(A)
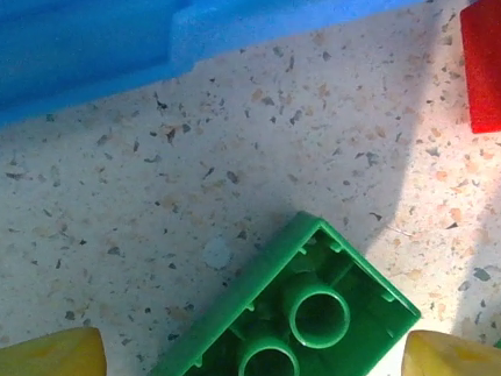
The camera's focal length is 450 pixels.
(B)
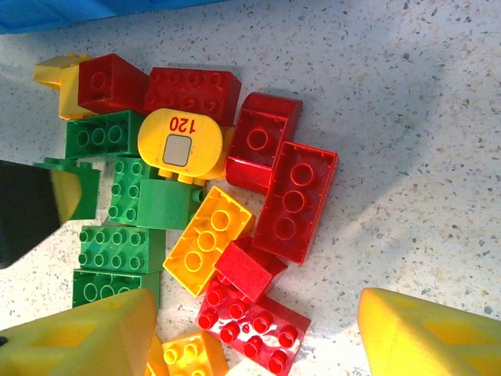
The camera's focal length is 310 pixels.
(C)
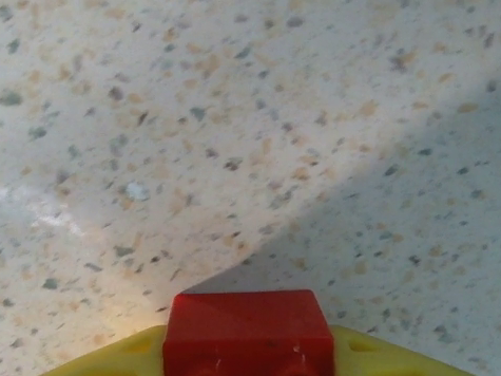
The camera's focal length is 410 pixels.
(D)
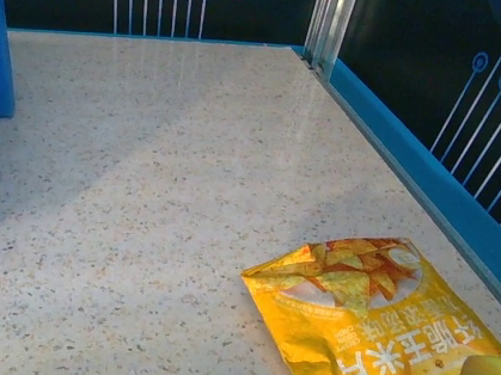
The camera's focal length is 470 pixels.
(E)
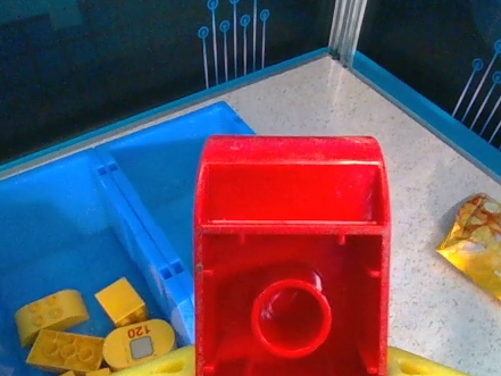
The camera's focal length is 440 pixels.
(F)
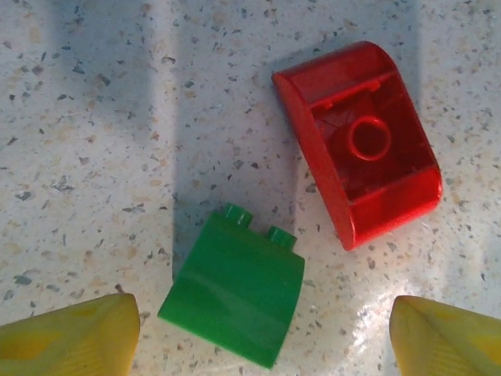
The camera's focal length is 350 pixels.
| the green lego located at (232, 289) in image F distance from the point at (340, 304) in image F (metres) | 0.050 |
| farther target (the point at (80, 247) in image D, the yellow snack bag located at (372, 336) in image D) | point at (80, 247) in image D |
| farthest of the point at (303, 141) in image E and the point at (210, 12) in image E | point at (210, 12) in image E |
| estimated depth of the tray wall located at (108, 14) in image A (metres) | 0.057 |
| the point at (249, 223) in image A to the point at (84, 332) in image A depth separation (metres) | 0.031 |
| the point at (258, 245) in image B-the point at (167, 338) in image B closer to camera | point at (258, 245) in image B |
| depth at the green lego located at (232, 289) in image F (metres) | 0.088 |
